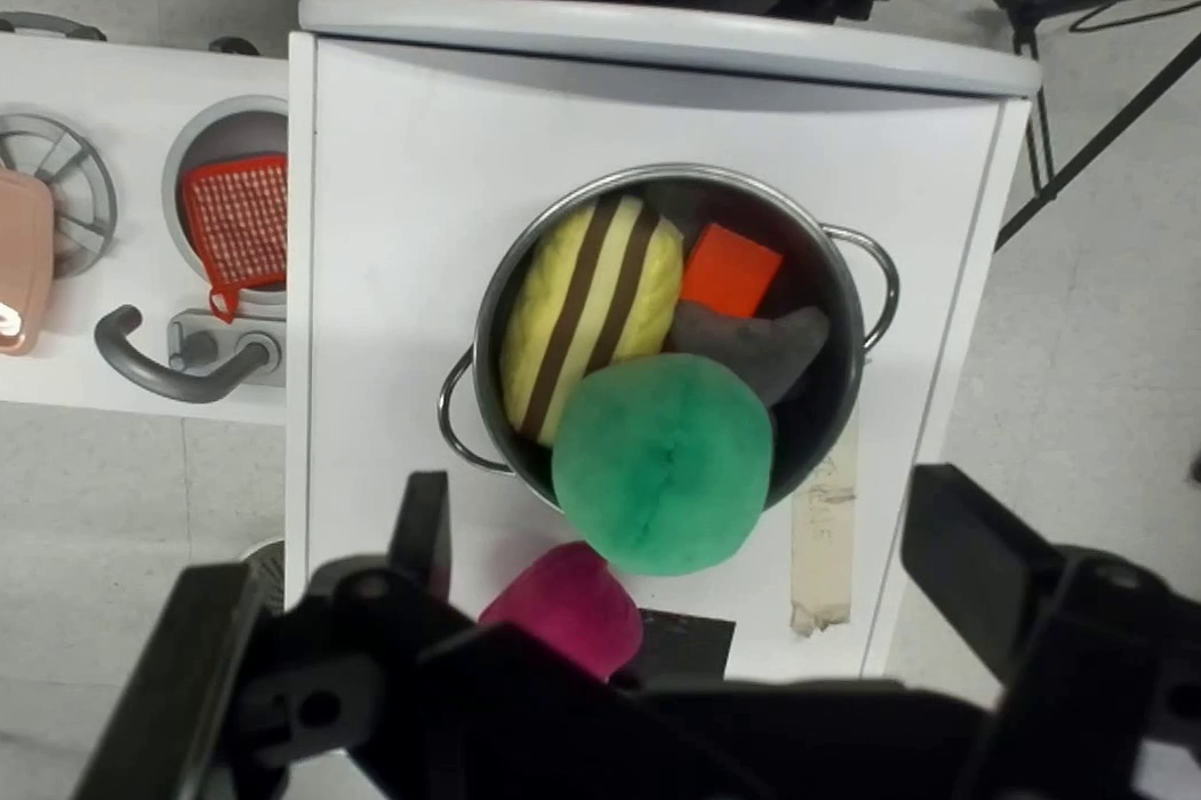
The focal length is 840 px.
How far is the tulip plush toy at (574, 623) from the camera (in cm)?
31.8
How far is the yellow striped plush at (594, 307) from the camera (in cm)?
27.4
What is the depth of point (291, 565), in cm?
34.8
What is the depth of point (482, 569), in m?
0.352
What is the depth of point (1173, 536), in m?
1.212
